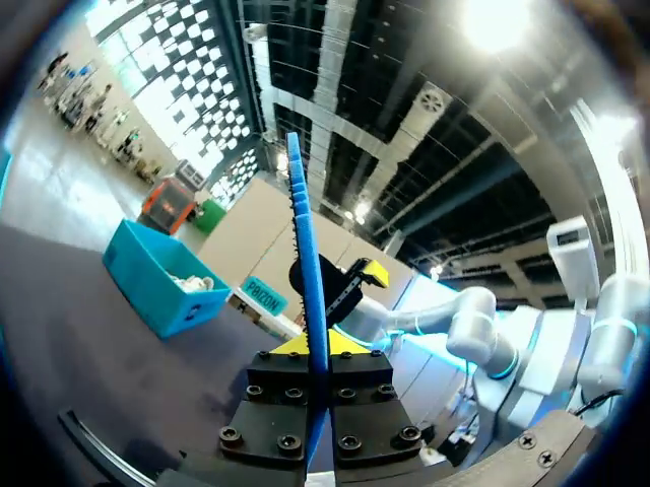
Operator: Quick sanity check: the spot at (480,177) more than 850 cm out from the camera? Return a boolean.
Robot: False
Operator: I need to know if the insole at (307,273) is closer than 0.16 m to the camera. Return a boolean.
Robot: True
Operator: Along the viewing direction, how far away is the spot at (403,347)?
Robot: It's 2.100 m away.
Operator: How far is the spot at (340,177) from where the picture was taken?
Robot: Looks like 7.414 m.
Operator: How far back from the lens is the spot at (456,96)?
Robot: It's roughly 2.945 m from the lens.
